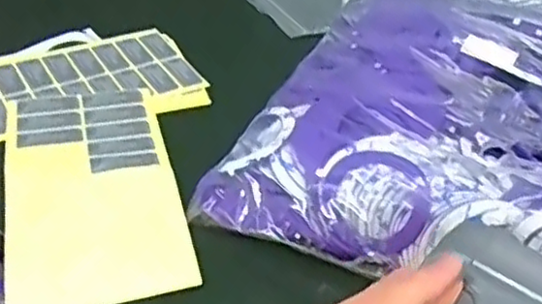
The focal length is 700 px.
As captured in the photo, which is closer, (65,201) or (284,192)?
(284,192)

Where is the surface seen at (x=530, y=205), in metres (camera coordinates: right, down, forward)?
(0.134, 0.028, 0.366)

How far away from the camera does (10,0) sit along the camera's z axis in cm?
72.2

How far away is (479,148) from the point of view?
42.5 cm

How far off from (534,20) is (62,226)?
0.38 meters

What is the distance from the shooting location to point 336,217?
0.40 metres

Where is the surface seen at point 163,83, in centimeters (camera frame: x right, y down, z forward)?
(-8.6, -5.4, 55.7)

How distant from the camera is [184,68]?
57.8cm

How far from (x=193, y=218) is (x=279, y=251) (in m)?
0.06

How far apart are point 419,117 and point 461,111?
27mm

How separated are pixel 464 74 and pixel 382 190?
12.5 cm

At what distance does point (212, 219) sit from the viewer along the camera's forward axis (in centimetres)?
42.1

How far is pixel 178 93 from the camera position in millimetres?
546

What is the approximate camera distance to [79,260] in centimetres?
53.3

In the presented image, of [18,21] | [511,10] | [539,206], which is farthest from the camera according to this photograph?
[18,21]

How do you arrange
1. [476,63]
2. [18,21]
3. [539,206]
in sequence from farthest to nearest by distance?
[18,21] → [476,63] → [539,206]

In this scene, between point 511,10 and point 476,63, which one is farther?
point 511,10

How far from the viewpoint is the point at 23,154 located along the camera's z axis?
18.80 inches

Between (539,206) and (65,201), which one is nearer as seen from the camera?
(539,206)

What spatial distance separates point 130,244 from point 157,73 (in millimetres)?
140

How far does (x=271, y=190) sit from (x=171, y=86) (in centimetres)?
18.0

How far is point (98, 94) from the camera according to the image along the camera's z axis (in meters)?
0.54

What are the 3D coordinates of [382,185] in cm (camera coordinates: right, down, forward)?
(6.2, 1.9, 39.3)
